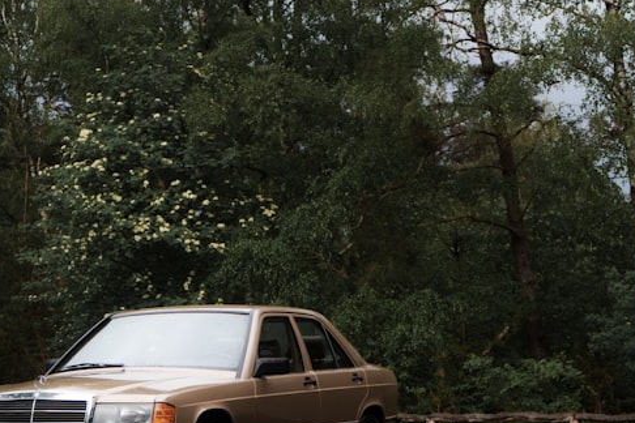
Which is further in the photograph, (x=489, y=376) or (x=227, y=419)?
(x=489, y=376)

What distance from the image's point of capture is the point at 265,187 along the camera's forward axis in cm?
3578

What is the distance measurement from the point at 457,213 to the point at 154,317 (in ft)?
72.7

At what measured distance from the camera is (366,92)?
31.0m

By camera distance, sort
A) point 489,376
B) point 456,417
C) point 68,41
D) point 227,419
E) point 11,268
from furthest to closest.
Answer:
point 11,268, point 68,41, point 489,376, point 456,417, point 227,419

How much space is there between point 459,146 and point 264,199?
512cm

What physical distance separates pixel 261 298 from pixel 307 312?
804 inches

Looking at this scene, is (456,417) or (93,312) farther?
(93,312)

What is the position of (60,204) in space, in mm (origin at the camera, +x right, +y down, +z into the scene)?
(-6365, -171, 33472)

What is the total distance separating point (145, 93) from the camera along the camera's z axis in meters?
34.9

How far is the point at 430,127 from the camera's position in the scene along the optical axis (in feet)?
101

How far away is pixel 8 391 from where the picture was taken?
10.1 meters

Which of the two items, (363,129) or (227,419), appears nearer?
(227,419)

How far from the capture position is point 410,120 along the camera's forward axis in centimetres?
3047

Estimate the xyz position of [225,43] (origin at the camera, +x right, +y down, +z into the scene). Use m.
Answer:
(-2.36, -4.31, 34.77)

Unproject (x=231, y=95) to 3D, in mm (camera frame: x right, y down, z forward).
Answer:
(-2118, -2862, 33453)

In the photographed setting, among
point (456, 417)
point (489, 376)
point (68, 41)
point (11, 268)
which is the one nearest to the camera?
point (456, 417)

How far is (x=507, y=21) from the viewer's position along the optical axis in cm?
3028

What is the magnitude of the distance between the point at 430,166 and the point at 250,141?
517cm

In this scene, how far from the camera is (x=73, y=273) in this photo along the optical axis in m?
33.2

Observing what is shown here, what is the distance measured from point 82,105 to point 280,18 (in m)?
5.70

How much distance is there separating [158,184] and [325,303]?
5538 millimetres

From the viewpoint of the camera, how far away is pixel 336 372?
1191 cm
